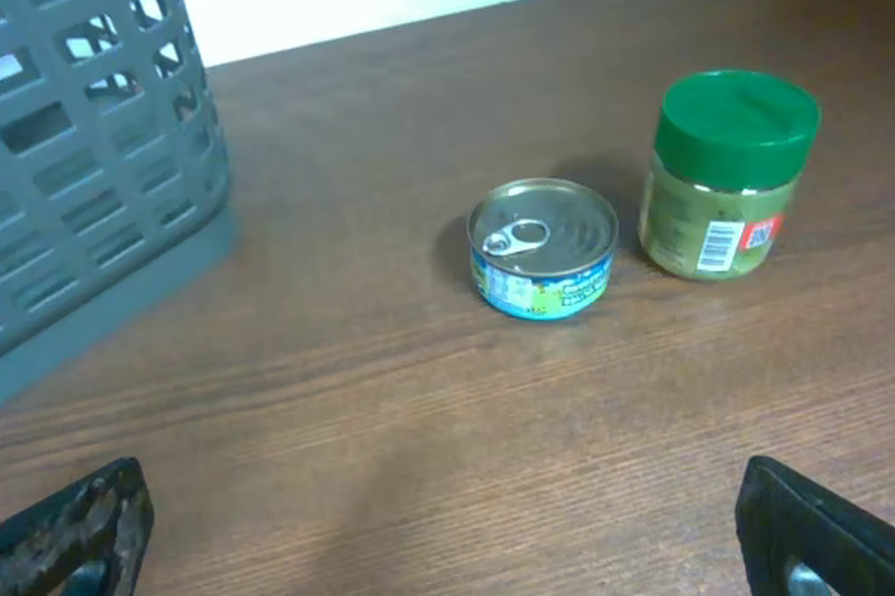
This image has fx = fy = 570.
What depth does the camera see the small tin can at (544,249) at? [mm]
Looks like 278 mm.

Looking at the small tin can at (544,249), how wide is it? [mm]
About 68 mm across.

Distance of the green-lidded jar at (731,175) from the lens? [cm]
Somewhere near 24.6 cm.

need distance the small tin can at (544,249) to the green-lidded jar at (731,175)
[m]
0.088 m

